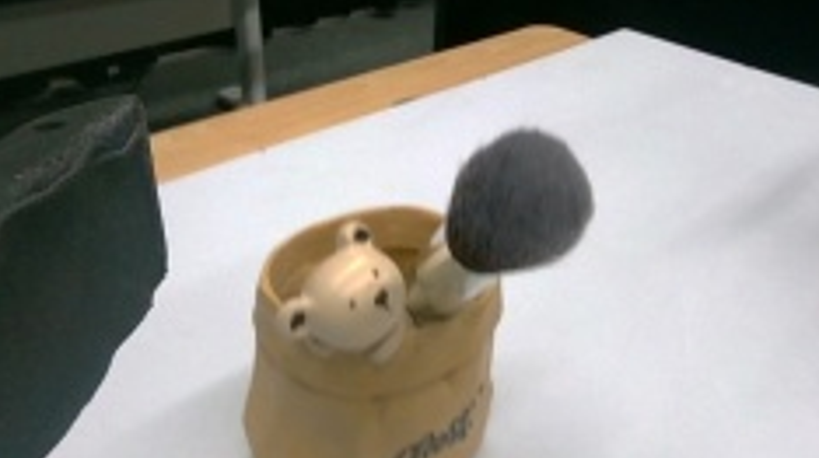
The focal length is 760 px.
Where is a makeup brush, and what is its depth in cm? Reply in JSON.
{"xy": [512, 211], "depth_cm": 15.9}
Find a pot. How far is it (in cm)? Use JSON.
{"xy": [365, 414], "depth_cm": 21.9}
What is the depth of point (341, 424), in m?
0.220
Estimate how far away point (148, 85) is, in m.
2.105
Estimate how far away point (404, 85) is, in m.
0.621
